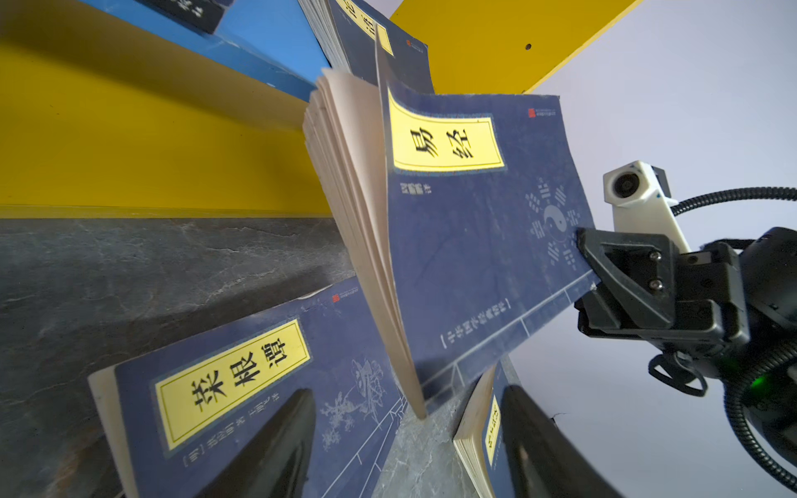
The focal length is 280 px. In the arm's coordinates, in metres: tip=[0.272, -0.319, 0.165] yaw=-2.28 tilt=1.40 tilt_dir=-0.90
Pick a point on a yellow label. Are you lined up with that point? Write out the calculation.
Yellow label: pixel (203, 391)
Spot straight below the gripper: (208, 484)
Offset right in the image ≈ -0.031 m
Offset up in the image ≈ 0.029 m
Image right, in the arm's axes = (cos(yaw), sin(yaw)) = (cos(-2.28), sin(-2.28)) = (-0.651, -0.759)
Image up, in the arm's axes = (-sin(yaw), cos(yaw)) = (0.759, -0.651)
Move = offset right × image right + offset up × image up = -0.031 × (-0.651, -0.759) + 0.029 × (0.759, -0.651) = (0.042, 0.005) m
Goal = tip + move = (0.272, -0.319) + (0.042, 0.005) = (0.314, -0.314) m
Length of the move = √(0.042² + 0.005²) = 0.042 m
Lined up (within 0.02 m)? 0.042 ≥ 0.02, so no
